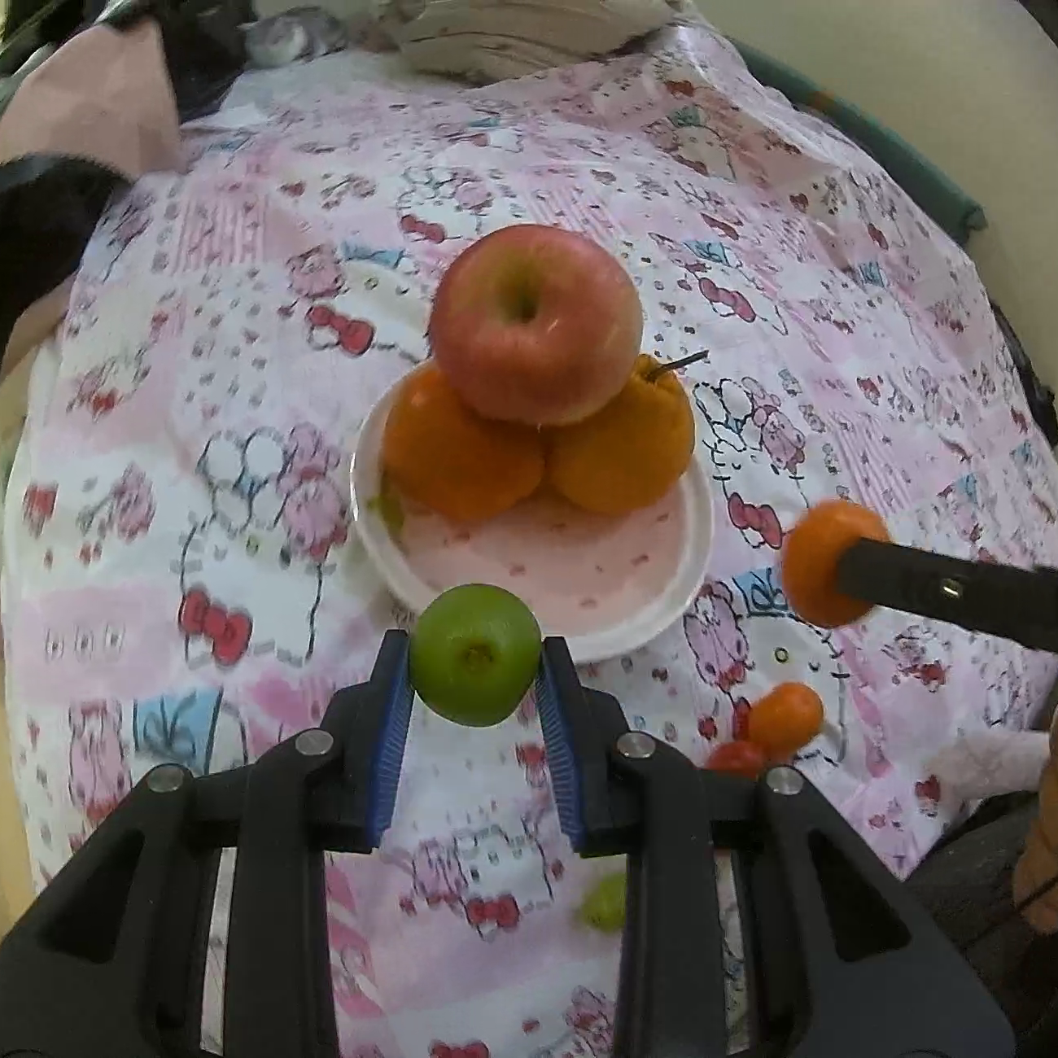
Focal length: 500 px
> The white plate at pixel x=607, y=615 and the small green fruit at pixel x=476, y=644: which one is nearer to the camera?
the small green fruit
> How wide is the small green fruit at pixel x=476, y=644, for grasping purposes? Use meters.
~0.029 m
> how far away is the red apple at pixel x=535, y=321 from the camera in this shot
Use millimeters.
~165 mm
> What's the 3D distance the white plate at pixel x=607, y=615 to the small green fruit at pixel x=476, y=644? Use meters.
~0.153 m
